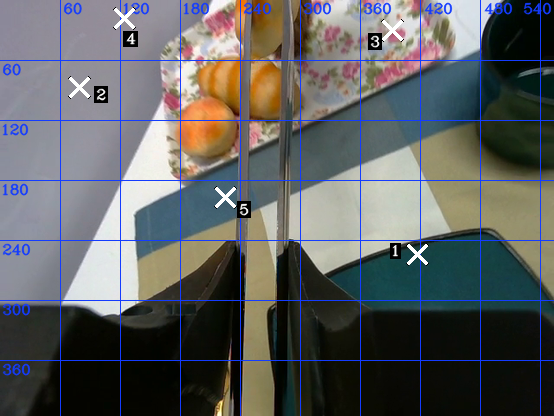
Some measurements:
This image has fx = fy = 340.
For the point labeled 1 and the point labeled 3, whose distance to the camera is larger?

point labeled 3

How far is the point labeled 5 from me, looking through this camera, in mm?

334

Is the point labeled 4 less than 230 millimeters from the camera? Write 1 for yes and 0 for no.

0

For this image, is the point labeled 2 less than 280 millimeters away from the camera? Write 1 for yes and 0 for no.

0

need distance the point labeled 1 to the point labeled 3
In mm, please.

218

